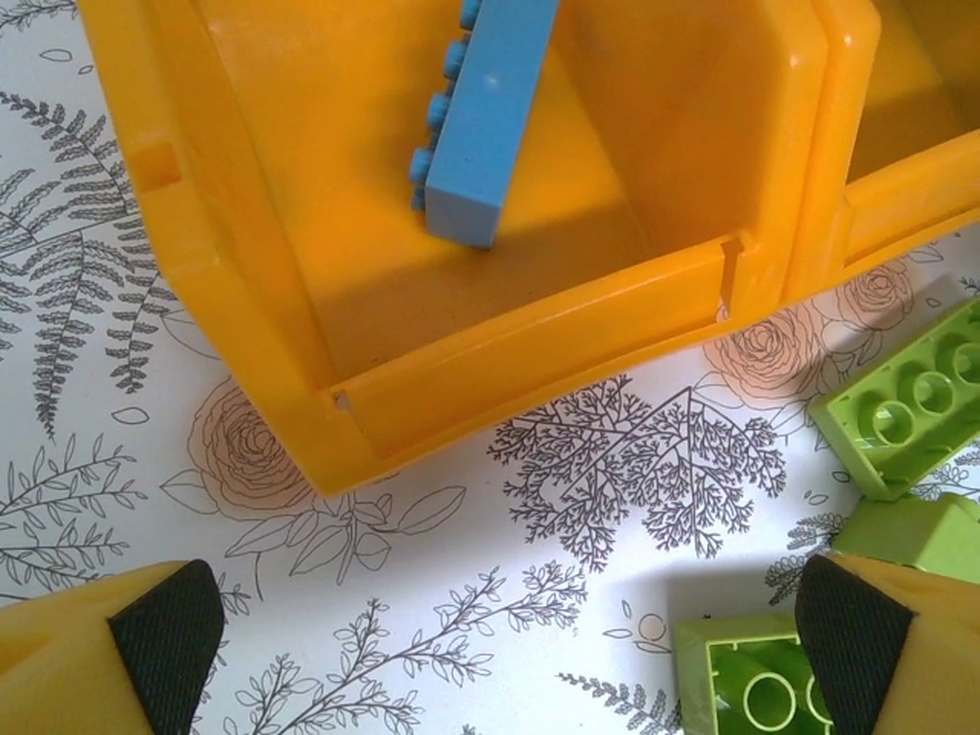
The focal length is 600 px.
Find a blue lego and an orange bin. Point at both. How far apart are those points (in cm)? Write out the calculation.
Blue lego: pixel (461, 175), depth ≈ 14.4 cm
Orange bin: pixel (729, 153), depth ≈ 13.0 cm
Gap in the image plane ≈ 6.0 cm
Depth gap = 14.4 - 13.0 = 1.4 cm
Distance = √(gap in the image plane² + depth gap²) = √(6.0² + 1.4²) = 6.2 cm
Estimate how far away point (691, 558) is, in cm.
16.7
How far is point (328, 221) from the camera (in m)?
0.171
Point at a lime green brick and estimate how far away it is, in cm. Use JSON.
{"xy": [896, 421], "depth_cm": 16.7}
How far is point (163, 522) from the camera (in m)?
0.155
